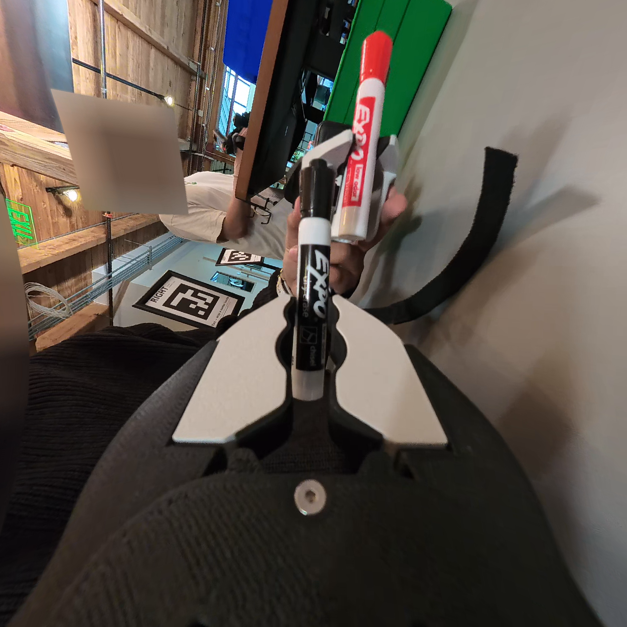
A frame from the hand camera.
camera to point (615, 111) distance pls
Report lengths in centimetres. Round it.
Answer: 10 cm
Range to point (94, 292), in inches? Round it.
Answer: 129 in
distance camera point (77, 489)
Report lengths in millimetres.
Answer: 201 mm
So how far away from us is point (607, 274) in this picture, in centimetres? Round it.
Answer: 9 cm
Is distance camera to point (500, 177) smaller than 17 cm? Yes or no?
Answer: Yes
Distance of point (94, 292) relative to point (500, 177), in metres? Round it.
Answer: 4.21 m
